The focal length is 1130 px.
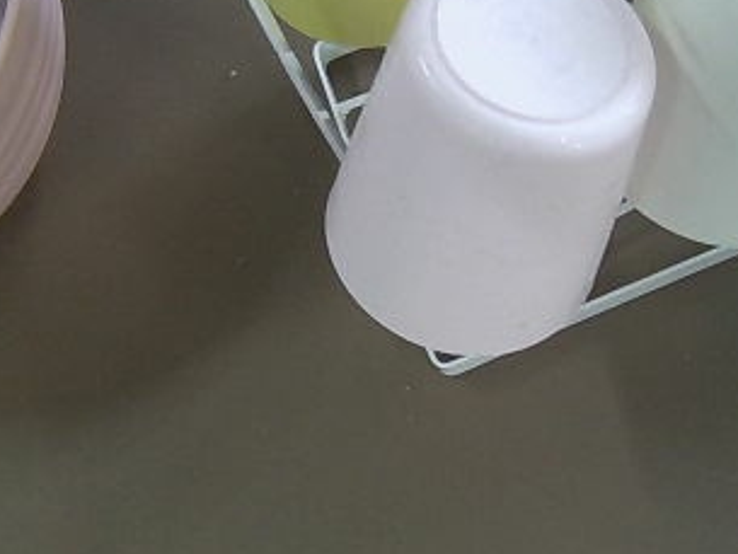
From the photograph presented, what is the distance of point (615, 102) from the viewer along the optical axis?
0.235 metres

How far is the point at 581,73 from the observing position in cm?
23.7

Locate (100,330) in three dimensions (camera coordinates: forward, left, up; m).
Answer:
(0.420, 0.096, -0.019)

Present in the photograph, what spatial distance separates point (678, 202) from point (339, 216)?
0.088m

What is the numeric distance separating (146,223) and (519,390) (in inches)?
6.00

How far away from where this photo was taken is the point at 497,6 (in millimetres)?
243

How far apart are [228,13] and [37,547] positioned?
0.686 feet

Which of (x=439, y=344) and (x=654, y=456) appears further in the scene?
(x=654, y=456)

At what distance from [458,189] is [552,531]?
0.537 feet

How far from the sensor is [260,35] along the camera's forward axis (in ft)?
1.448

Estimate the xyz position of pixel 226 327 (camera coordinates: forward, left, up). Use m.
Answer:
(0.410, 0.050, -0.018)

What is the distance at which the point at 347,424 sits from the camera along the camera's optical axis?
391mm

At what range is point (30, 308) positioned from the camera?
0.428 meters

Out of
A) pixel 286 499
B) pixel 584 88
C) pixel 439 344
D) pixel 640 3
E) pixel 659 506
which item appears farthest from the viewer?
pixel 286 499

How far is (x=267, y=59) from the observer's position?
438mm

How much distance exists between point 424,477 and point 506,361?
4.8 cm

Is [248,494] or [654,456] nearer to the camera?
[654,456]

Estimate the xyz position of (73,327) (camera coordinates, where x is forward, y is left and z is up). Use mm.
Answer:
(423, 106, -18)

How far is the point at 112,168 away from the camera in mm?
438

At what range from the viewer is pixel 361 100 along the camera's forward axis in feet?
1.359

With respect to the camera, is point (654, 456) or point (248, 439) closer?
point (654, 456)

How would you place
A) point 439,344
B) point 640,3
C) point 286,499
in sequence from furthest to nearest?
1. point 286,499
2. point 439,344
3. point 640,3

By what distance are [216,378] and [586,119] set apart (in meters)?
0.211
